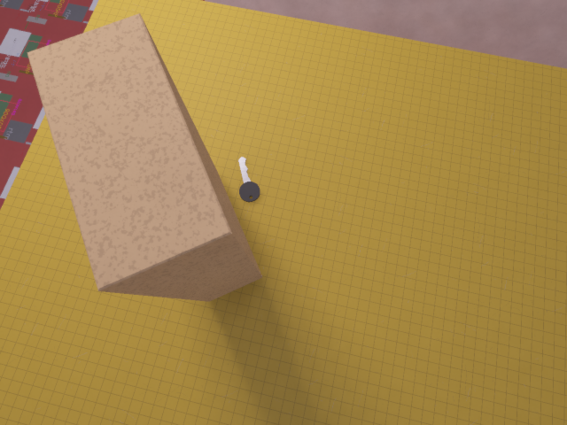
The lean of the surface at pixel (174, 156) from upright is 90°.
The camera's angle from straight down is 16°.
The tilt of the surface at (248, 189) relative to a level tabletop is 0°.
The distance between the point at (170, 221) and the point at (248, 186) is 24 centimeters.
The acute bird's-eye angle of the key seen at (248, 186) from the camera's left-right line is 85°.
